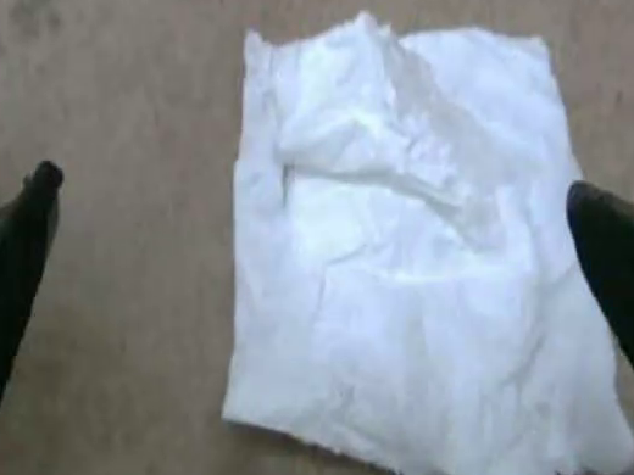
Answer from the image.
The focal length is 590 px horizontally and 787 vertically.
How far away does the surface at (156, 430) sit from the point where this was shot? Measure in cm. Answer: It's about 16.9 centimeters away.
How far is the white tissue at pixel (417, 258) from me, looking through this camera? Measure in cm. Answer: Its depth is about 18.2 centimeters.
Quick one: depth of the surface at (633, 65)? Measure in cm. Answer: The camera is 20.6 centimeters from the surface at (633, 65).
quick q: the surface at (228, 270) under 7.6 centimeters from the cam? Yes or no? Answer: no
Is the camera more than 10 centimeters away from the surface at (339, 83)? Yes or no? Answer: yes
